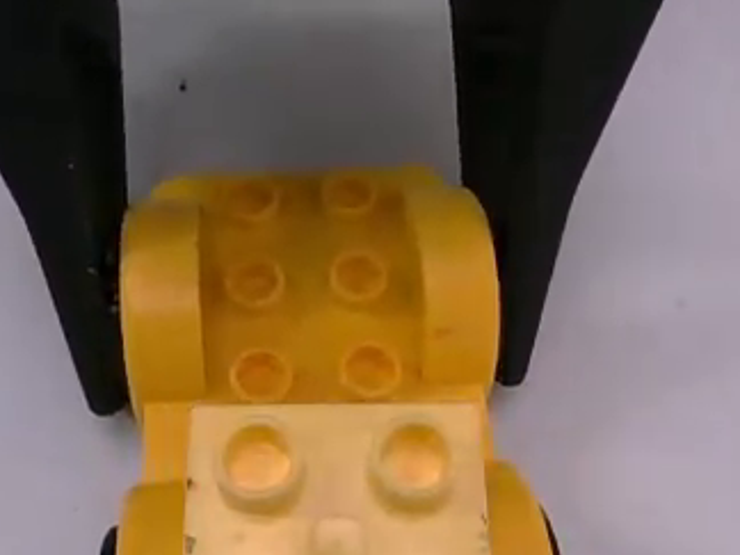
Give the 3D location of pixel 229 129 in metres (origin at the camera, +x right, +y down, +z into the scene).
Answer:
(-0.028, -0.030, 0.184)

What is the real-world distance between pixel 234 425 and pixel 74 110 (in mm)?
51

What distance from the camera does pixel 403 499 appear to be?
0.092 meters

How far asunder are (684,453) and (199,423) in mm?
93

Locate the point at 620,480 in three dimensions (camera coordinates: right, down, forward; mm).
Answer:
(42, 34, 150)

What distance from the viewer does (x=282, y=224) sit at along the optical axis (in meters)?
0.144

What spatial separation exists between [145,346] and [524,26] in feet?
0.230

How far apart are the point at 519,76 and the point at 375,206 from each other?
0.031 metres

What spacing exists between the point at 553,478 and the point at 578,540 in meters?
0.011

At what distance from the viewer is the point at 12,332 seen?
155mm

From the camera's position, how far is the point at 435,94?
0.193 meters

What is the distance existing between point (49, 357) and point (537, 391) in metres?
0.086

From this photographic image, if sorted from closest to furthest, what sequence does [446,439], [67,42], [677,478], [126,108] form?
[446,439] → [67,42] → [677,478] → [126,108]

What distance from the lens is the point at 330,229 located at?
5.69 inches

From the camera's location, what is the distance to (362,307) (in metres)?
0.138

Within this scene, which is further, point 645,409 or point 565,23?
point 645,409

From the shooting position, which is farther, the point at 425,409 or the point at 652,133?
the point at 652,133

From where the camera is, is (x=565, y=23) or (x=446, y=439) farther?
(x=565, y=23)

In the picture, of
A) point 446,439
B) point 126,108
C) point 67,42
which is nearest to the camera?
point 446,439

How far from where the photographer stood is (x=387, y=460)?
3.78 inches

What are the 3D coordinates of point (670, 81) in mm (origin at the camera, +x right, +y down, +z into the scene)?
(64, -42, 199)

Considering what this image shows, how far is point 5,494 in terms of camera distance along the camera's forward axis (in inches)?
5.51

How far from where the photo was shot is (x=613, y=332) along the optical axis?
165 mm
